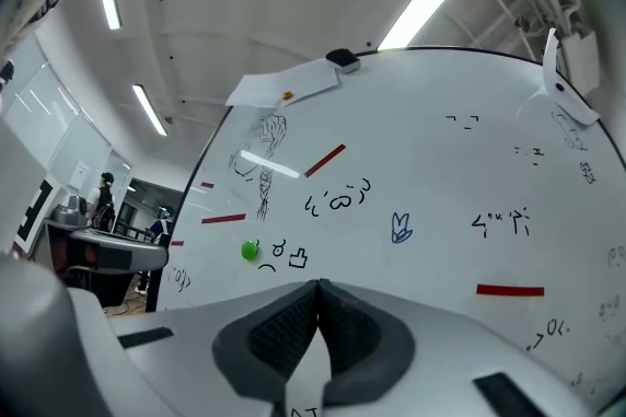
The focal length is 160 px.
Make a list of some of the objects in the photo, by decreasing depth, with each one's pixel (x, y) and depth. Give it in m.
1. white paper sheet: [285, 88], 0.407 m
2. black whiteboard eraser: [344, 60], 0.354 m
3. green round magnet: [248, 251], 0.225 m

